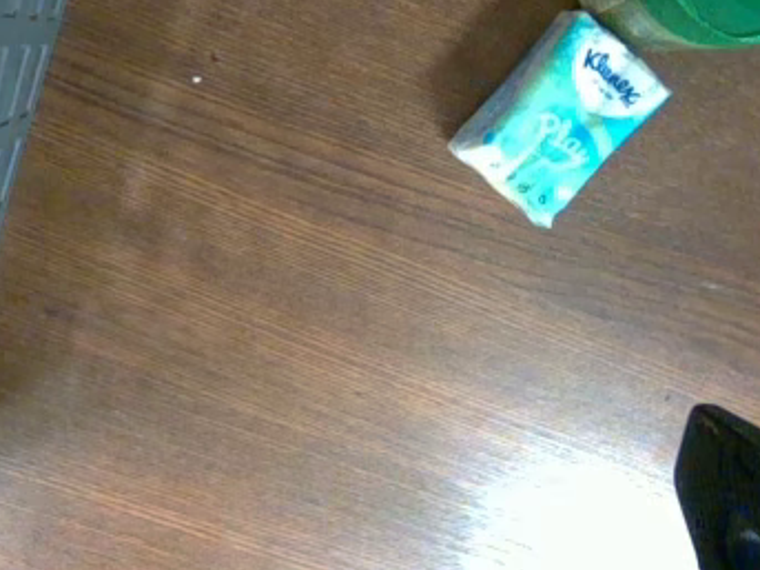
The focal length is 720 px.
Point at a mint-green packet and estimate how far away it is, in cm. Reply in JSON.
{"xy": [581, 94], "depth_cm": 27.6}
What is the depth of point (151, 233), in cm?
32.2
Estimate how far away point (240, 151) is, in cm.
31.5
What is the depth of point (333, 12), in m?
0.305
